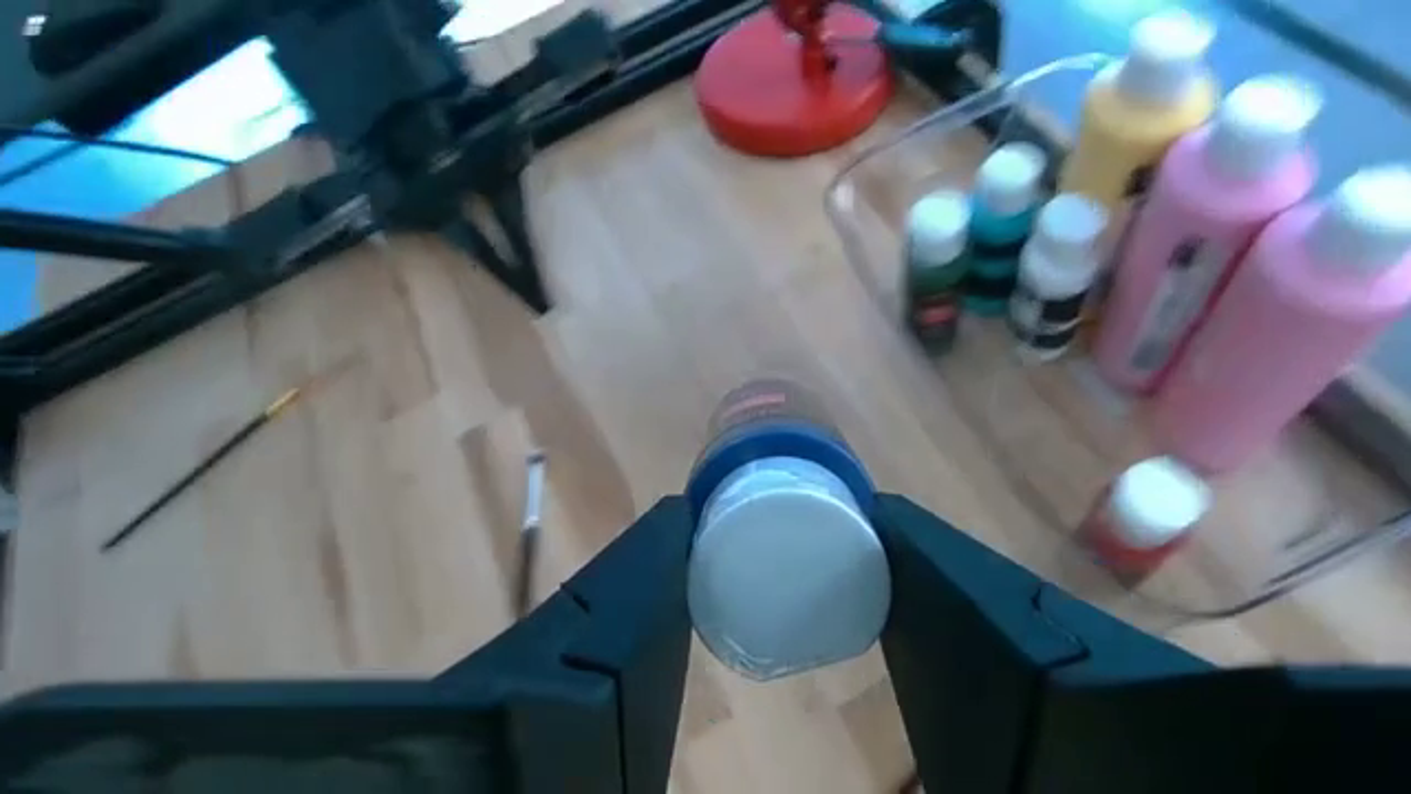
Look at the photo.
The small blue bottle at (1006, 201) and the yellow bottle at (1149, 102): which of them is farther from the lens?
It's the small blue bottle.
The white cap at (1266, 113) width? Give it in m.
0.030 m wide.
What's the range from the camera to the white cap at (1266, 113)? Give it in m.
Close to 0.245 m.
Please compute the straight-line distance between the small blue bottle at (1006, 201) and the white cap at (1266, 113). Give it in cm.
Around 10.8 cm, point to point.
